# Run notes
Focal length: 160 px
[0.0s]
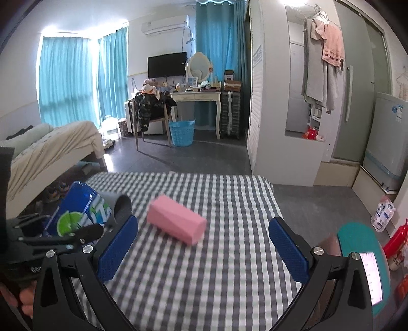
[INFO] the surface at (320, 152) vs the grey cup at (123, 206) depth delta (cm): 73.2
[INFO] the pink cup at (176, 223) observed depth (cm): 24.6
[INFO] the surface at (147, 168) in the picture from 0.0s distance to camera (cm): 157.3
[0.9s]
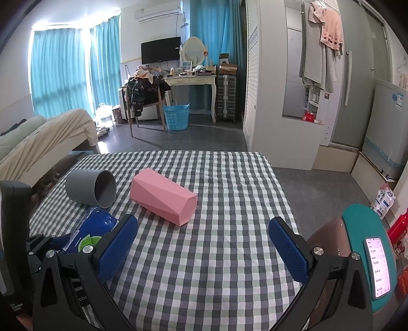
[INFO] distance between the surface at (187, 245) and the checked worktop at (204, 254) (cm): 2.8
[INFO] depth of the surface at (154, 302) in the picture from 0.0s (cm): 15.9
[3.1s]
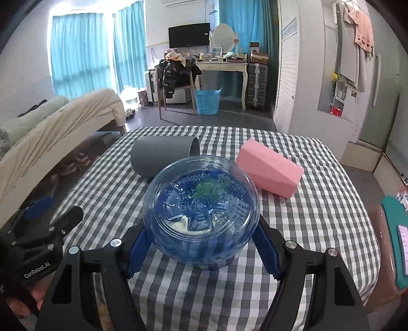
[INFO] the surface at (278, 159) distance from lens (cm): 20.3
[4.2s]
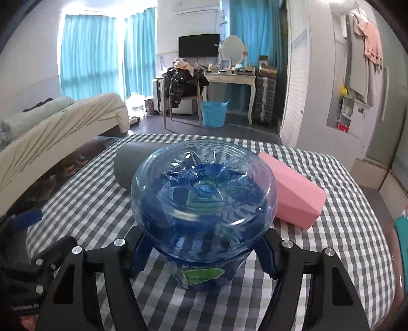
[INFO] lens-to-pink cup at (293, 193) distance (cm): 14.1
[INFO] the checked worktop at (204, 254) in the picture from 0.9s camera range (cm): 19.1
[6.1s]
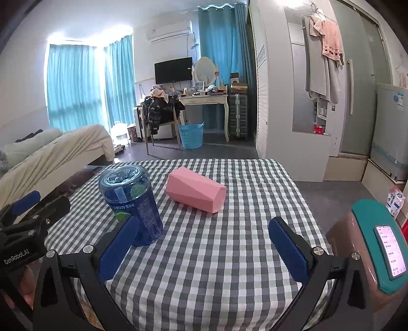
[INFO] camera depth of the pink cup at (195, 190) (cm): 25.8
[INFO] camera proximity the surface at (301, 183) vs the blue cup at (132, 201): blue cup at (132, 201)
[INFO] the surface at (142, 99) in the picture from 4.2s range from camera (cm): 245.3
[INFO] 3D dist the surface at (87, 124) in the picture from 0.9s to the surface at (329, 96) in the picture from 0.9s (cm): 220.7
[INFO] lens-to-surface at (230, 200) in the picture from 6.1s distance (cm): 30.1
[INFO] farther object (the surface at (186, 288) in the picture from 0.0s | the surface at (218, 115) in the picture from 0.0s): surface at (218, 115) in the picture from 0.0s
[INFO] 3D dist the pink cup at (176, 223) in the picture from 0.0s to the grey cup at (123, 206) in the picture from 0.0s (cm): 14.6
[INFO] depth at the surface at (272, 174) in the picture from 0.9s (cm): 33.6
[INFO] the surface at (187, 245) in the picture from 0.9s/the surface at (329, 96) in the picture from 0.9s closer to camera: surface at (187, 245) in the picture from 0.9s
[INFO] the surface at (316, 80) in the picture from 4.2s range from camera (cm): 70.0
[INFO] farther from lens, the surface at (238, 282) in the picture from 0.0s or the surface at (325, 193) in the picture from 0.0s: surface at (325, 193) in the picture from 0.0s
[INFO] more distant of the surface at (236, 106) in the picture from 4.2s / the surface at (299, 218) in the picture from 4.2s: surface at (236, 106) in the picture from 4.2s
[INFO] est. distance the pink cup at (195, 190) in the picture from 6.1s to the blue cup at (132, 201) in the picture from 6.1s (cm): 11.0
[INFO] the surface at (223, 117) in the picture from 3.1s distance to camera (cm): 187.0
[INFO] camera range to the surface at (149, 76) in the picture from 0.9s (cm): 141.1
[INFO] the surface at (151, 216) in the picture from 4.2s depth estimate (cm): 6.2
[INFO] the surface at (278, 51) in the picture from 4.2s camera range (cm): 164.3
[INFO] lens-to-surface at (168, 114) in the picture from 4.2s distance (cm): 245.6
